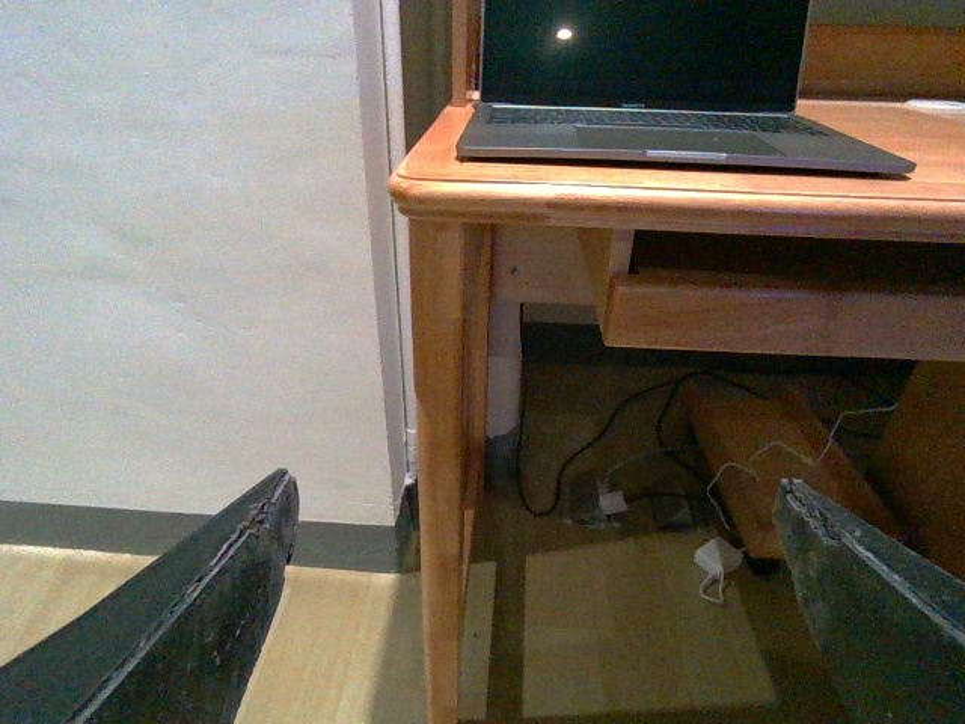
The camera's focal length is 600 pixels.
Q: Are my fingertips within 0.57m of the desk leg at (450,252)?
A: yes
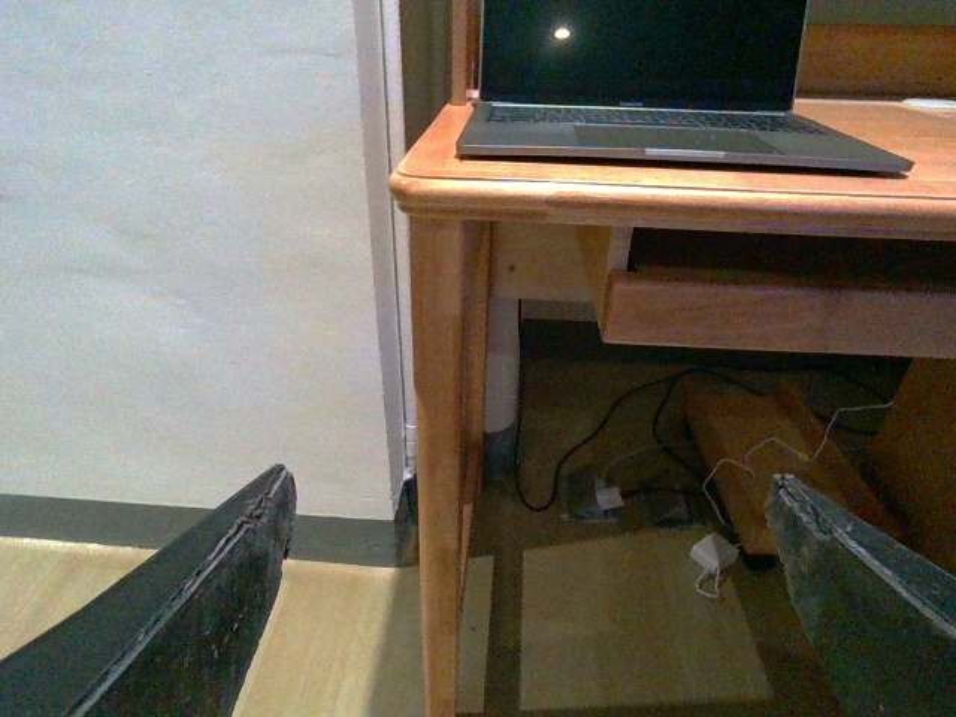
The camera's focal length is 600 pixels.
Q: Are my fingertips within 0.6m of the desk leg at (450,250)?
A: yes
